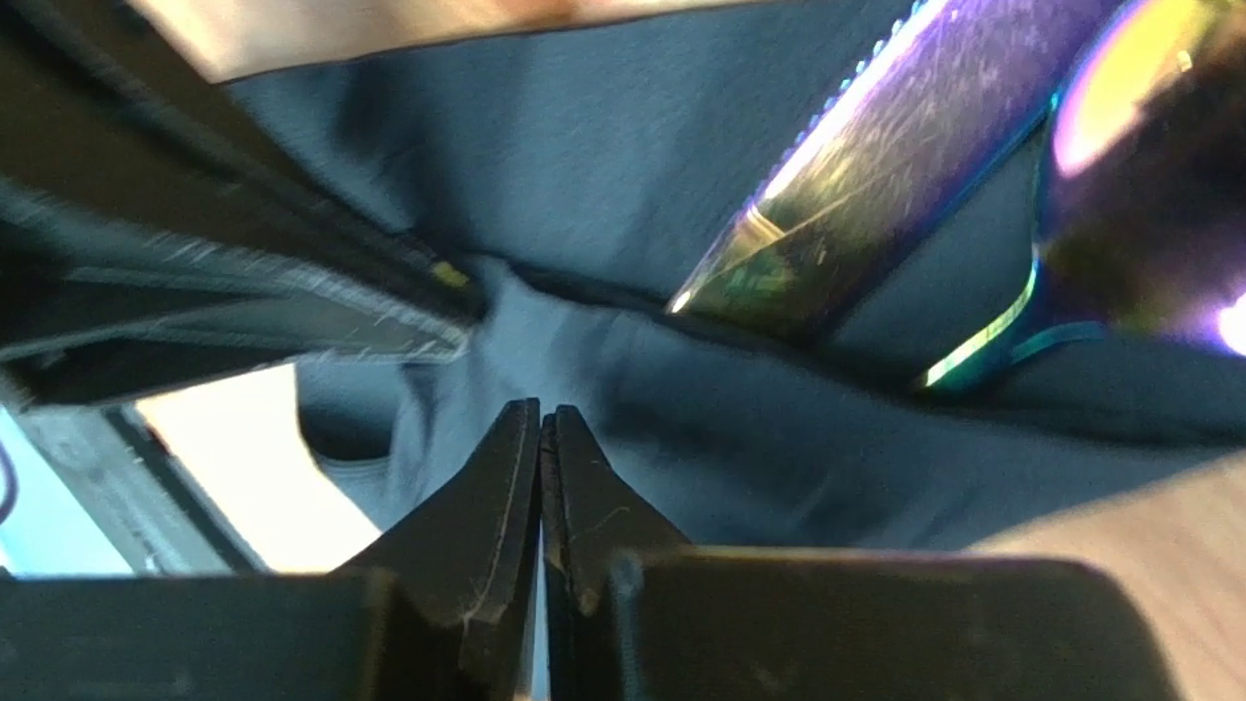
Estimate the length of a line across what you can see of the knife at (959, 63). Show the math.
Physical span: about 1.9 cm
Opposite edges: (910, 15), (1029, 132)
Apparent span = sqrt((1029 - 910)^2 + (132 - 15)^2) = 167 px
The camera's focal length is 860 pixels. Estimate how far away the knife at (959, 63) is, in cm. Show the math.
Depth = focal length * physical span / apparent span = 860 * 1.9 / 167 = 9.8 cm
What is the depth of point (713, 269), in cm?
13.1
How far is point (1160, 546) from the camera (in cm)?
10.7
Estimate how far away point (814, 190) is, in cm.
11.4
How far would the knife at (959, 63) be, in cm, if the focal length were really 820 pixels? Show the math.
Depth = focal length * physical span / apparent span = 820 * 1.9 / 167 = 9.3 cm
